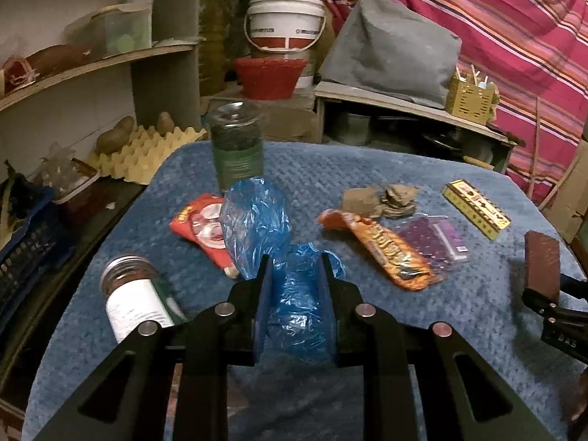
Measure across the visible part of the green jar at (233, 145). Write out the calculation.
Actual size ≈ 5.2 cm
Opposite edges: (212, 149), (262, 140)
Size in pixels = √((262 - 212)² + (149 - 140)²) = 51 px
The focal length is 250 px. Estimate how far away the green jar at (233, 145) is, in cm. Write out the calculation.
Distance = focal length · actual size / size in pixels = 250 · 5.2 / 51 = 25.5 cm
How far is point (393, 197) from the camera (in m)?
0.303
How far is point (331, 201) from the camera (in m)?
0.333
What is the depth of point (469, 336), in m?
0.171
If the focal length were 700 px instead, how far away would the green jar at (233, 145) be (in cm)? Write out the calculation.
Distance = focal length · actual size / size in pixels = 700 · 5.2 / 51 = 71.4 cm
